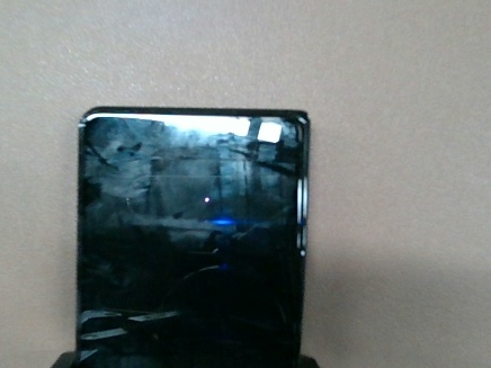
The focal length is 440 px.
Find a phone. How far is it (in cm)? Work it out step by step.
Position in the image: (192, 195)
Opposite edges: (78, 294), (302, 297)
Apparent span = sqrt((302 - 78)^2 + (297 - 294)^2) = 224 px
Real span ≈ 6.9 cm
Depth = focal length * real span / apparent span = 440 * 6.9 / 224 = 13.6 cm
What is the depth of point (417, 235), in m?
0.141
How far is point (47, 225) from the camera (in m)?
0.143
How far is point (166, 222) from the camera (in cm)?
13.1
